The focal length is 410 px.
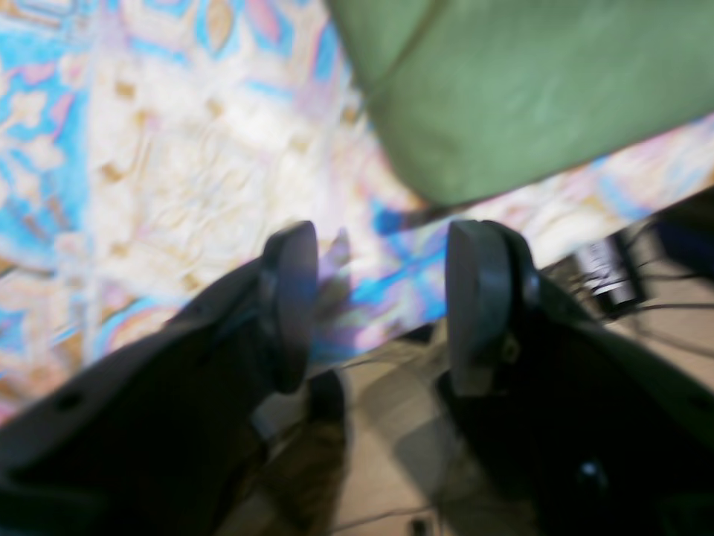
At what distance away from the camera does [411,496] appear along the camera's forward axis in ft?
3.882

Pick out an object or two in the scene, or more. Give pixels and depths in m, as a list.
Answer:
- t-shirt (581, 90): 0.123 m

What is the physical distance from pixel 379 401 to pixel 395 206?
103.2 cm

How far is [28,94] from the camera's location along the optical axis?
0.554 feet

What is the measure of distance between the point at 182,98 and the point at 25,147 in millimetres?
71

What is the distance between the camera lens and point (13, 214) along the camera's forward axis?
18.6 cm

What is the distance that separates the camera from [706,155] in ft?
0.446

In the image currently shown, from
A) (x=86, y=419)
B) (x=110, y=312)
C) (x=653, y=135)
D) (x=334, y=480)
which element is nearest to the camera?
(x=86, y=419)

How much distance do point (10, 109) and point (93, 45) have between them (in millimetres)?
46

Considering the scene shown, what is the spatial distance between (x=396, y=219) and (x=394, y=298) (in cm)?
3.4

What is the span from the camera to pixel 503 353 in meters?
0.085

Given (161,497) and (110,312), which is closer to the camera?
(161,497)

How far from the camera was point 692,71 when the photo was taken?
11.7 cm

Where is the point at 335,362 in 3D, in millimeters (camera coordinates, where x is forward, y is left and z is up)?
(185, 9, -43)

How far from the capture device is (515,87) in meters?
0.123

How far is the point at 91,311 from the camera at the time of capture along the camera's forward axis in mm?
196

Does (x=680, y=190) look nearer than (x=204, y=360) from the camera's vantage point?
No

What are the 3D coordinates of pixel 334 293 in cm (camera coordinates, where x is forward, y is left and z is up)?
(17.4, 0.9, -1.1)
